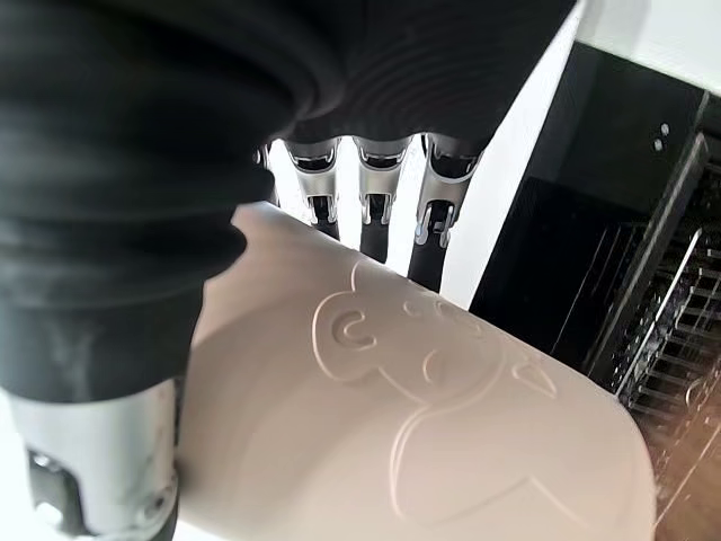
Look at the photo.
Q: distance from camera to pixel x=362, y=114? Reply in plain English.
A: About 7.1 centimeters from the camera.
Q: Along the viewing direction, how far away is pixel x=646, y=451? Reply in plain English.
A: Roughly 9.4 centimeters.
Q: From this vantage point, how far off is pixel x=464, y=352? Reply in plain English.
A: Roughly 9.2 centimeters from the viewpoint.
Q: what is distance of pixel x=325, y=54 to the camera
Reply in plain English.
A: 5.0 centimeters from the camera.
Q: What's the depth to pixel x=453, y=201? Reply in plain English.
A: 12.8 centimeters from the camera.
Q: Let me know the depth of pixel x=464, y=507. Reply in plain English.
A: 7.3 centimeters from the camera.
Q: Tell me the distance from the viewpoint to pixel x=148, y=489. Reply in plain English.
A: The camera is 6.1 centimeters from pixel x=148, y=489.
